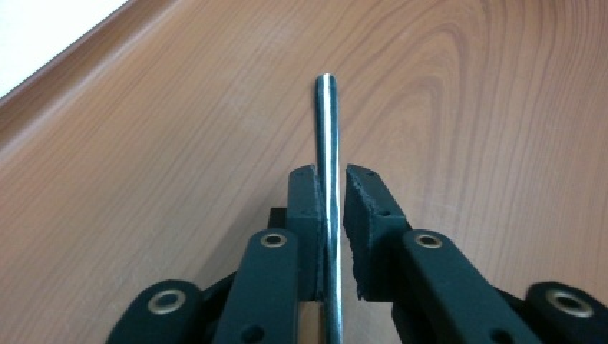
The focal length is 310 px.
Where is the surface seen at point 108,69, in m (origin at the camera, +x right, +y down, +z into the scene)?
(-0.088, -0.046, 0.139)

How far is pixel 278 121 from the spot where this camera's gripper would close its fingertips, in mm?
44

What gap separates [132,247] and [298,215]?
70mm

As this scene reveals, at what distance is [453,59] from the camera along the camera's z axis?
16.8 centimetres

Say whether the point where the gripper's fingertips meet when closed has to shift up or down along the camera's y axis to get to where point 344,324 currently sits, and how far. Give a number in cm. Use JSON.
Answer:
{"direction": "down", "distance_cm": 4.5}

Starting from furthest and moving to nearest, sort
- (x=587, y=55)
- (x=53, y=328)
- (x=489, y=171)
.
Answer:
1. (x=587, y=55)
2. (x=489, y=171)
3. (x=53, y=328)

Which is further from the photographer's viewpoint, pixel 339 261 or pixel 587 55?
pixel 587 55

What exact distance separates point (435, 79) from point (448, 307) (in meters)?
0.137

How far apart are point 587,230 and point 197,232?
0.164 meters

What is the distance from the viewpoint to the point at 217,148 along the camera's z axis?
0.129 m

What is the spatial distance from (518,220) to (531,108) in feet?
0.219

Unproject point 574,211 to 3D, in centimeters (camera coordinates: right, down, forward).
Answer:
(12.1, 1.8, 13.7)

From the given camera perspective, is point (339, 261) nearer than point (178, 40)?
Yes

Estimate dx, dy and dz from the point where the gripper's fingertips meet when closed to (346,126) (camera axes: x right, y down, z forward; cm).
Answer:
(0.9, -2.7, 2.8)

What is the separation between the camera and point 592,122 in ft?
0.531

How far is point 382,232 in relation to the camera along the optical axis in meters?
0.074

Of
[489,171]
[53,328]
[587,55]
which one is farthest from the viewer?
[587,55]

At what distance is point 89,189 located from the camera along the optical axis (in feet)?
0.379

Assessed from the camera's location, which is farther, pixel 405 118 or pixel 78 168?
pixel 405 118

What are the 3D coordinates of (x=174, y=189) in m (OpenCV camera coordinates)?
(-0.049, 0.007, 0.119)

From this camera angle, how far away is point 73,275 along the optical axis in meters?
0.103

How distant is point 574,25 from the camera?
0.641ft

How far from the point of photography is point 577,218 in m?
0.136

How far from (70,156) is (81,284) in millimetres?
50

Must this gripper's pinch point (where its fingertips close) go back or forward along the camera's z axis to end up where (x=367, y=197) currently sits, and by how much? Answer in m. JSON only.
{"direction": "back", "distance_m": 0.031}

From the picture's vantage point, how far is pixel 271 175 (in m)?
0.126

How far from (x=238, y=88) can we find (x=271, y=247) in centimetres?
9.7
